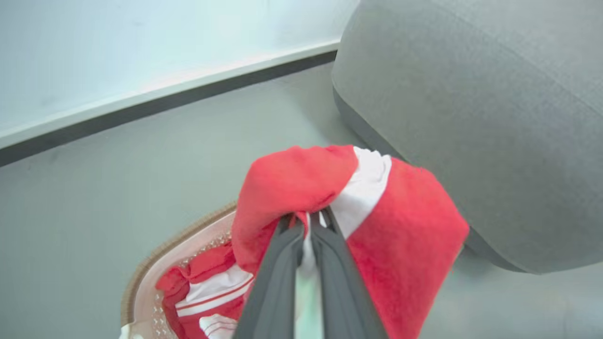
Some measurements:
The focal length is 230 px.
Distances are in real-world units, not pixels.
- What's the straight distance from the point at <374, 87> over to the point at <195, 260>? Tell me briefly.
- It's about 40.9 cm.
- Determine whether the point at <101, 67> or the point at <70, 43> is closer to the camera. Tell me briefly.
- Closer: the point at <70, 43>
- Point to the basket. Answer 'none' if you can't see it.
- <155, 269>
